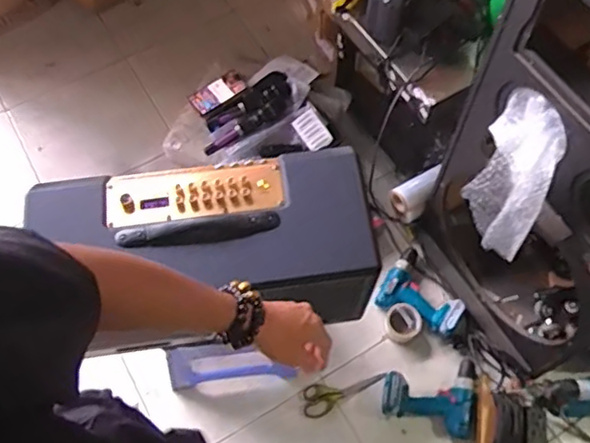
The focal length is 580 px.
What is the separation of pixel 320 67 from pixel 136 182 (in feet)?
3.169

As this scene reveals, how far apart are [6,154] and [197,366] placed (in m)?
0.922

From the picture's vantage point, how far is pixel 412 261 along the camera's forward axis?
1.523 meters

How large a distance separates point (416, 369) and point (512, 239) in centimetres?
51.3

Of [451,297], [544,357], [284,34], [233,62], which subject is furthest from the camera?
[284,34]

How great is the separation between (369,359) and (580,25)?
2.794 ft

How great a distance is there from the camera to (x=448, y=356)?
141.4 cm

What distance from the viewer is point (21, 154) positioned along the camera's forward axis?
1.722m

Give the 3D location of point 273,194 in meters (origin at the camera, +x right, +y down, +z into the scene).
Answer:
(-0.035, -0.044, 0.957)

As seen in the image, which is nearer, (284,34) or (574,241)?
(574,241)

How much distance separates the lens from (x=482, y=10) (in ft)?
4.521

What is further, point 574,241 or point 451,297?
point 451,297

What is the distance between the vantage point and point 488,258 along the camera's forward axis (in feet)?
5.047

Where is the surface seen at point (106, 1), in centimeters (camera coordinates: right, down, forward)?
(-59.2, -69.3, 184.0)

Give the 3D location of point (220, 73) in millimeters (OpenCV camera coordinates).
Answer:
(-203, -403, 1589)

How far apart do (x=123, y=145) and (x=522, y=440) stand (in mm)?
1306

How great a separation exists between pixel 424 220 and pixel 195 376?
0.713m

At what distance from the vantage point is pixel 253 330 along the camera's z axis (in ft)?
1.944

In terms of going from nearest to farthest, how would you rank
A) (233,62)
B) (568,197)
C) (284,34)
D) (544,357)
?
(568,197)
(544,357)
(233,62)
(284,34)

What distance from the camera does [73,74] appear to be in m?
1.750

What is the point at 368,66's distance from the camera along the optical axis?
1.634 metres

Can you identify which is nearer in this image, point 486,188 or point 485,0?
point 486,188

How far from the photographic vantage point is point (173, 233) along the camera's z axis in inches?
36.51
